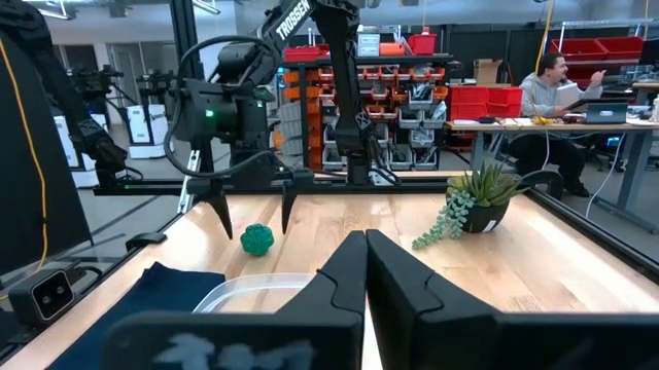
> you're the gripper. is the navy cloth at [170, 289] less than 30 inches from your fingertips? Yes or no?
Yes.
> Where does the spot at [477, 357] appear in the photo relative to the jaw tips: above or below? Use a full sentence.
In the photo, the spot at [477, 357] is below the jaw tips.
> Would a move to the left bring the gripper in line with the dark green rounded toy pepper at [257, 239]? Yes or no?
Yes.
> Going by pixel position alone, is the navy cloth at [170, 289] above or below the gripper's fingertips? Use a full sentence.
In the image, the navy cloth at [170, 289] is below the gripper's fingertips.
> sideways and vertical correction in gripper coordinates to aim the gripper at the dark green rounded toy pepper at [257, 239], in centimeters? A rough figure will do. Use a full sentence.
Aligning the claw with the dark green rounded toy pepper at [257, 239] in the gripper's frame takes 11 centimeters to the left and 18 centimeters down.
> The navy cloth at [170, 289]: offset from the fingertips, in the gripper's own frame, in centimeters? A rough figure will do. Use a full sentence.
The hand-frame displacement from the fingertips to the navy cloth at [170, 289] is 20 centimeters to the left, 19 centimeters down and 22 centimeters forward.
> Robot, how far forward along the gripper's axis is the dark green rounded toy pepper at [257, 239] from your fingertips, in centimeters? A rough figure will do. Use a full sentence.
Along the tool axis, the dark green rounded toy pepper at [257, 239] sits beyond the tool tip by 32 centimeters.
